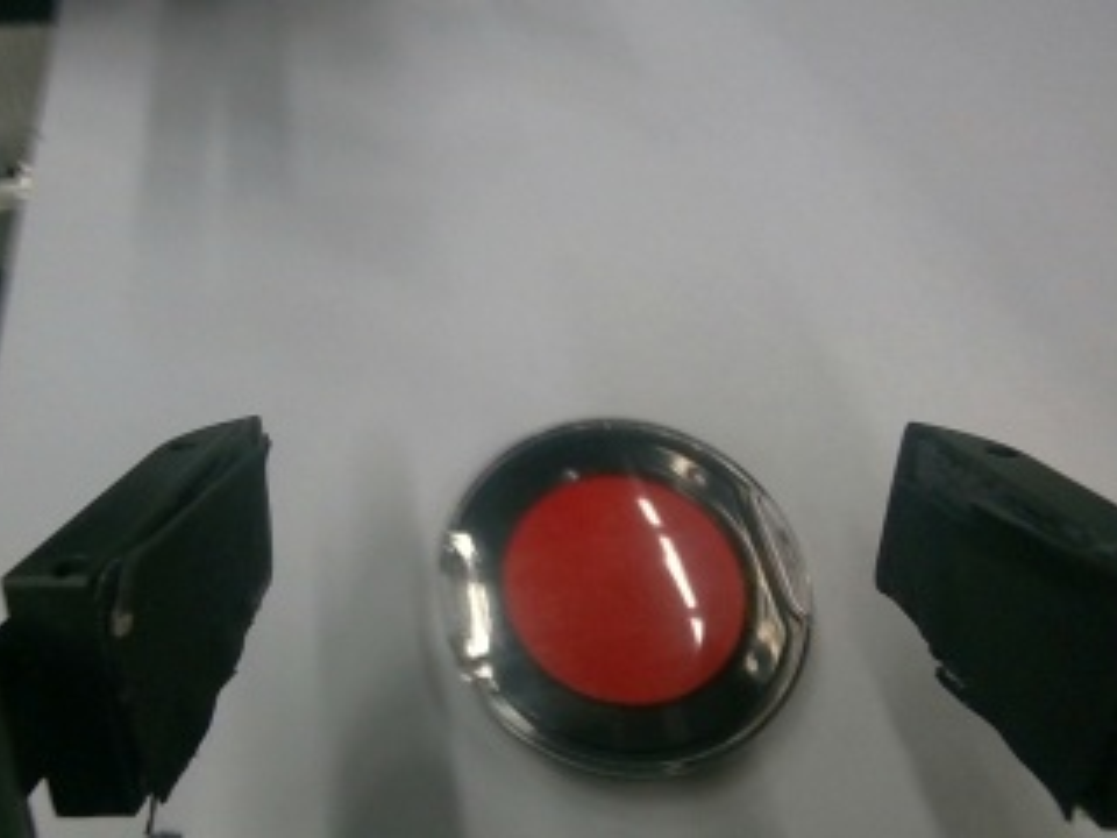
sensor-to-red disc distance (inches) ... 5
